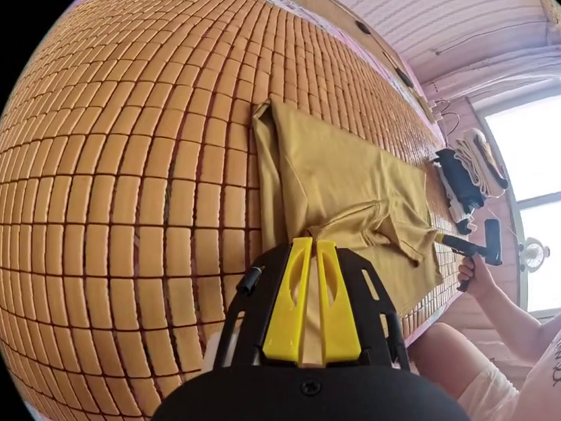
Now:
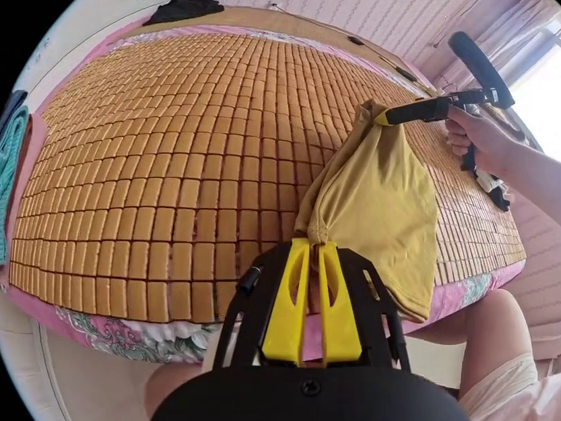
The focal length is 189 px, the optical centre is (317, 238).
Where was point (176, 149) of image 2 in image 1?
[141, 215]
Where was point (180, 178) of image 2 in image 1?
[161, 275]
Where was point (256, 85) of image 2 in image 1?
[259, 75]
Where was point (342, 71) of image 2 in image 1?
[351, 68]
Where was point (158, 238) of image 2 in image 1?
[162, 370]
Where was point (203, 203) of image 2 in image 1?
[205, 314]
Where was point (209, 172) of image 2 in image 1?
[203, 260]
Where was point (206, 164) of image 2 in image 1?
[195, 245]
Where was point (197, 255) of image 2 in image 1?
hidden
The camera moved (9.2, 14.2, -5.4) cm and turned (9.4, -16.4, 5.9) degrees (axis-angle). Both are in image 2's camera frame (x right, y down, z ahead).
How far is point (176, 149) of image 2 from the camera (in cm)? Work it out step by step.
In image 1: (141, 215)
Lens distortion: too large to triangulate
Depth by eye ≈ 20.7 cm
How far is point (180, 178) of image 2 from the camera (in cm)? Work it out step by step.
In image 1: (161, 275)
Lens distortion: too large to triangulate
Depth by eye ≈ 20.1 cm
